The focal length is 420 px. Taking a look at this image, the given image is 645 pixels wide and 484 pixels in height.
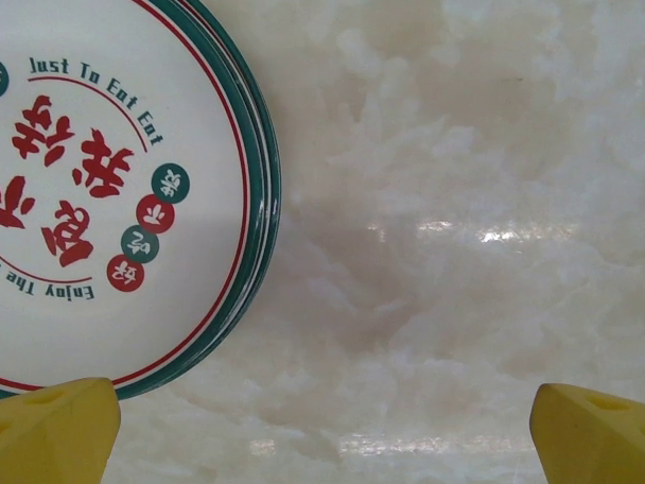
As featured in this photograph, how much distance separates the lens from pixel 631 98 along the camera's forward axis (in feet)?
0.635

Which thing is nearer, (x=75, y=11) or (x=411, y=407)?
(x=75, y=11)

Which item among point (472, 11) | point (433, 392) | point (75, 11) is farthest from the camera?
point (433, 392)

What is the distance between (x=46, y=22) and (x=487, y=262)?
21.6cm

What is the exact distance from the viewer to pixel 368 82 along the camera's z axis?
7.69 inches

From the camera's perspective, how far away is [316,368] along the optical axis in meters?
0.216

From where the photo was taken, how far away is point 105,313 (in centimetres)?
18.2

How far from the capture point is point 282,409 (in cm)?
21.9

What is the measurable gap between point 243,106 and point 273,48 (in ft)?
0.170

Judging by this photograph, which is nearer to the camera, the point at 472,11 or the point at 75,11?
the point at 75,11

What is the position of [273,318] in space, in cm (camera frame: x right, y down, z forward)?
(-2.5, 3.9, 21.2)

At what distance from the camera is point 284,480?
0.225 metres

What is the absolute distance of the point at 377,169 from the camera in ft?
0.659

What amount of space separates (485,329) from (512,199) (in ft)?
0.218

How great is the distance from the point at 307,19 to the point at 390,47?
0.040 metres

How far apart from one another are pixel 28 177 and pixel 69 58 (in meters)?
0.052

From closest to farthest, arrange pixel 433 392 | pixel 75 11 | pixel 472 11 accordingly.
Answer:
1. pixel 75 11
2. pixel 472 11
3. pixel 433 392

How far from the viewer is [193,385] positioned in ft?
0.717

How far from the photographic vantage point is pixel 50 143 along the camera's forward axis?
0.172m

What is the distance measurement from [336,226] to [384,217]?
0.024 m

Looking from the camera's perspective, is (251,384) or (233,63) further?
(251,384)

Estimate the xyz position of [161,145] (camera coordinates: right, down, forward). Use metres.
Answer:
(-0.066, -0.039, 0.171)

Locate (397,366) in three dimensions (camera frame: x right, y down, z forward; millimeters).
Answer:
(39, 64, 214)
